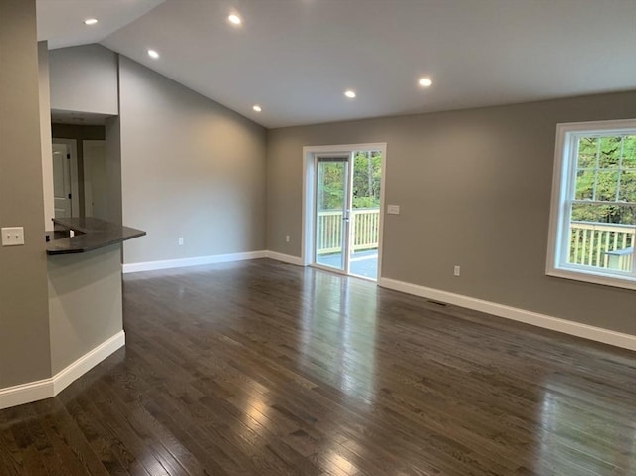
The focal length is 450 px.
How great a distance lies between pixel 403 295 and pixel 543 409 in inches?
123

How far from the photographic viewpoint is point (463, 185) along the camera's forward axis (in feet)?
18.4

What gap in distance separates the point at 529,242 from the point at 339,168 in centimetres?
336

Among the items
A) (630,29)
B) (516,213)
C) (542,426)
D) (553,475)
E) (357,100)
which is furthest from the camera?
(357,100)

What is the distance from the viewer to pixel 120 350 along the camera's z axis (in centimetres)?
392

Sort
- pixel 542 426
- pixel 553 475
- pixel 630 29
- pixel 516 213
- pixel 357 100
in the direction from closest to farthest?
pixel 553 475 < pixel 542 426 < pixel 630 29 < pixel 516 213 < pixel 357 100

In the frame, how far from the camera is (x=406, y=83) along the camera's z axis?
17.0 ft

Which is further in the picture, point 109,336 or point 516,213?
point 516,213

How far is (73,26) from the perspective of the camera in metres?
4.62

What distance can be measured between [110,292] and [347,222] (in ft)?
14.0

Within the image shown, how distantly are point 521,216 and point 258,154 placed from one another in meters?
5.00

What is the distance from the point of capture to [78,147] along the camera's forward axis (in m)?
8.64

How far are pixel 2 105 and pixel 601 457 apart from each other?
158 inches

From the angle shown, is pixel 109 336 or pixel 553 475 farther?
pixel 109 336

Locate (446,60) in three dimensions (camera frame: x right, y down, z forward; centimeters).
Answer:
(126, -175, 447)

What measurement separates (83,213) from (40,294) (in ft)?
22.0

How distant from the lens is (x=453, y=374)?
12.0 ft

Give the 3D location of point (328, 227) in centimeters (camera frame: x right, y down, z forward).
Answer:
(19, -19, 783)

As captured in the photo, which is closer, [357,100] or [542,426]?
[542,426]

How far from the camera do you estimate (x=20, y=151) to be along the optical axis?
277cm

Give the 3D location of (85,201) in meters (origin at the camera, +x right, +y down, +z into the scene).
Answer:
(-4.55, -0.72, 8.87)

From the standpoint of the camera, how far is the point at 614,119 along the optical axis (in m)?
4.32

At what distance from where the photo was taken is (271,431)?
2.71 meters
